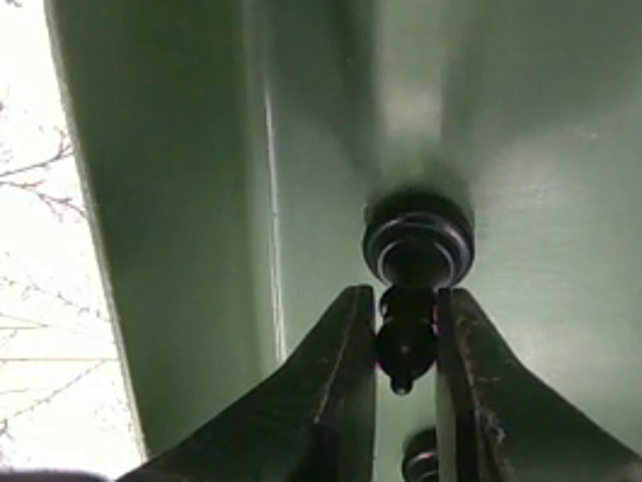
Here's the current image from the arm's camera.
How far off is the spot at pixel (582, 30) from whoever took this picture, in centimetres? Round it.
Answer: Measured from the camera, the spot at pixel (582, 30) is 14cm away.
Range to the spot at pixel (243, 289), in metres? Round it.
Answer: The distance from the camera to the spot at pixel (243, 289) is 0.17m.
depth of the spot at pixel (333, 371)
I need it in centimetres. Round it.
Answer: Relative to the camera, the spot at pixel (333, 371) sits at a depth of 11cm.
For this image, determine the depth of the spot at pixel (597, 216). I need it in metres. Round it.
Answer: The estimated depth of the spot at pixel (597, 216) from the camera is 0.16m.
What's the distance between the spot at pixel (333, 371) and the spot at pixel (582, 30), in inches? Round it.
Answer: Measured point to point, the spot at pixel (333, 371) and the spot at pixel (582, 30) are 3in apart.
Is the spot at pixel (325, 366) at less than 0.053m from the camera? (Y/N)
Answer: N
